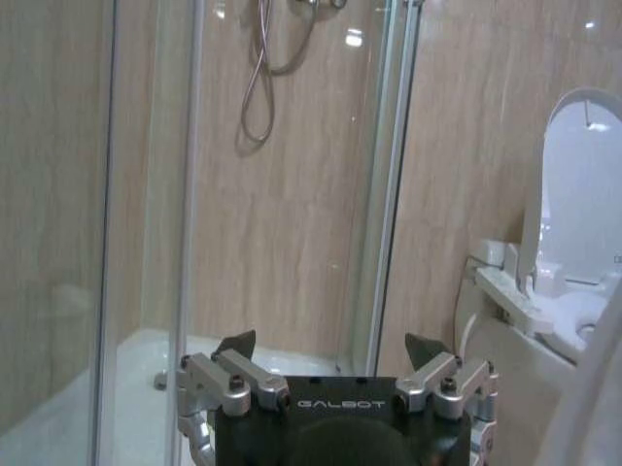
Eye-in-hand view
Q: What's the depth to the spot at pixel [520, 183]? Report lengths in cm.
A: Around 123.1 centimeters.
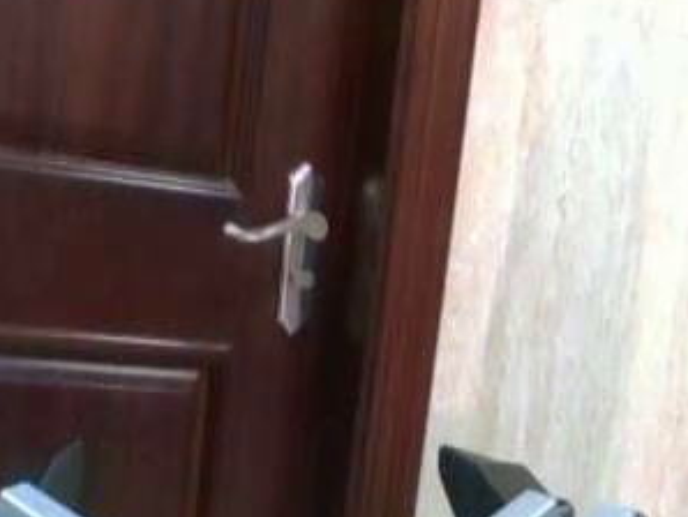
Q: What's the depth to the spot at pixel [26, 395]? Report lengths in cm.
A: Around 77.2 centimeters.
